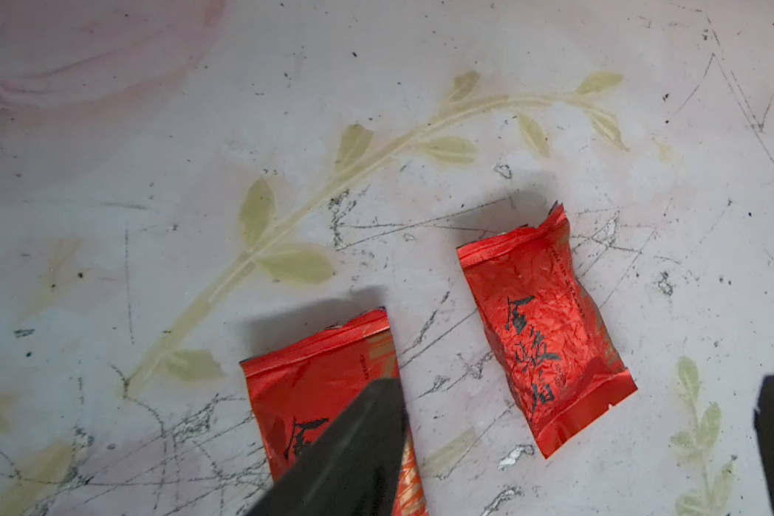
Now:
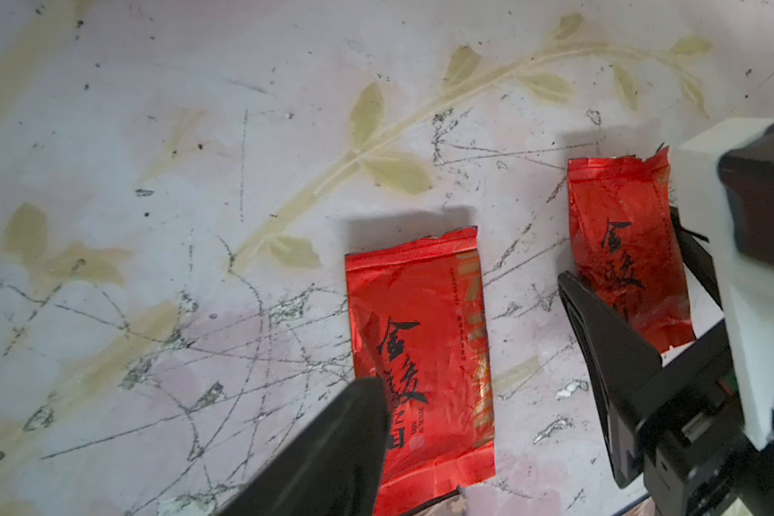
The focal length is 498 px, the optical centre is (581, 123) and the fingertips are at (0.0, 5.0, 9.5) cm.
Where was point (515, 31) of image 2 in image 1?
[408, 100]
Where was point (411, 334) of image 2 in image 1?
[320, 431]
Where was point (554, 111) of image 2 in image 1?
[459, 173]
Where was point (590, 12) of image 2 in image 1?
[486, 67]
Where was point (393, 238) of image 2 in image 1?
[297, 332]
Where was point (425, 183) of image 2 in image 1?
[328, 270]
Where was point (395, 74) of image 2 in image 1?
[282, 165]
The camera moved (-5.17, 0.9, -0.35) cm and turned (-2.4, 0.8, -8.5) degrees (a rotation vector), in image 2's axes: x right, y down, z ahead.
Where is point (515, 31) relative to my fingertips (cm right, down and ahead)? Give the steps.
Match in image 1: (408, 100)
Lens distortion: small
Corrected for the turn = (408, 100) rotated by (2.4, -0.8, 8.5) degrees = (406, 53)
Disparity in x = 406 − 515 = -109 px
Pixels from centre = 406 − 581 = -175 px
Depth = (focal length × move right − pixels from centre × move ahead) ÷ disparity = (498 × (-5.17) − (-175) × (-0.35)) ÷ (-109) = (-2574.66 − 61.25) ÷ (-109) = -2635.91 ÷ (-109) = 24.2 cm
Right of the camera ≈ -3.2 cm
Down from the camera ≈ -4.2 cm
Offset = (right, down, depth) − fingertips = (-3.2, -4.2, 24.2) − (0.0, 5.0, 9.5) = (-3.2, -9.2, 14.7) cm
Between the fingers? no
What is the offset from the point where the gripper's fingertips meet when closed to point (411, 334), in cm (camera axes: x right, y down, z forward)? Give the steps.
Match in image 1: (320, 431)
Lens distortion: small
Corrected for the turn = (320, 431) rotated by (2.4, -0.8, 8.5) degrees = (277, 364)
Disparity in x = 277 − 411 = -134 px
Pixels from centre = 277 − 581 = -304 px
Depth = (focal length × move right − pixels from centre × move ahead) ÷ disparity = (498 × (-5.17) − (-304) × (-0.35)) ÷ (-134) = (-2574.66 − 106.4) ÷ (-134) = -2681.06 ÷ (-134) = 20.0 cm
Right of the camera ≈ -6.8 cm
Down from the camera ≈ 7.9 cm
Offset = (right, down, depth) − fingertips = (-6.8, 7.9, 20.0) − (0.0, 5.0, 9.5) = (-6.8, 2.9, 10.5) cm
Between the fingers? no
